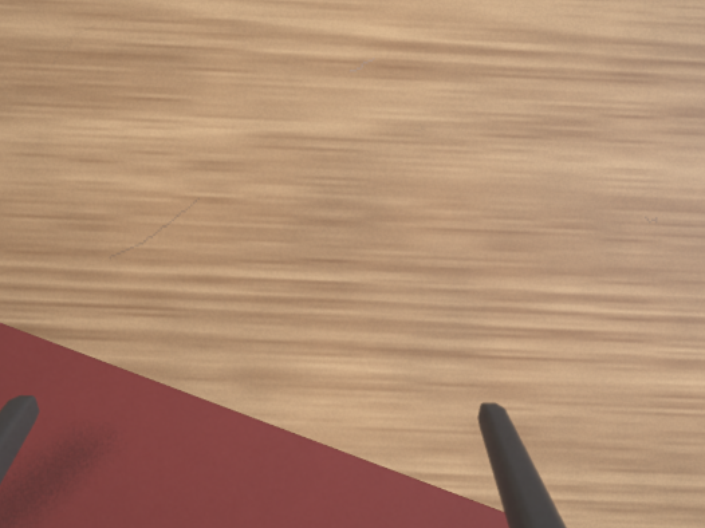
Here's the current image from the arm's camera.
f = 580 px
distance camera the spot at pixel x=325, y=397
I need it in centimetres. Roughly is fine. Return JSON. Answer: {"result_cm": 18}
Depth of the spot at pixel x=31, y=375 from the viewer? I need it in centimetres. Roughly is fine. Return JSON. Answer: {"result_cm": 17}
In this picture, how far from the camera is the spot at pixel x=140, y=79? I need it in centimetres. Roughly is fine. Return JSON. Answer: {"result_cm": 18}
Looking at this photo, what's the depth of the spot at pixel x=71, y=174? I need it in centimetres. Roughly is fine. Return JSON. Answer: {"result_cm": 18}
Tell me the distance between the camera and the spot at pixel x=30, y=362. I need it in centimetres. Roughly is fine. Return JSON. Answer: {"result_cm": 17}
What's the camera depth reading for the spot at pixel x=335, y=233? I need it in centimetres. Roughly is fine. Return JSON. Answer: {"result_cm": 18}
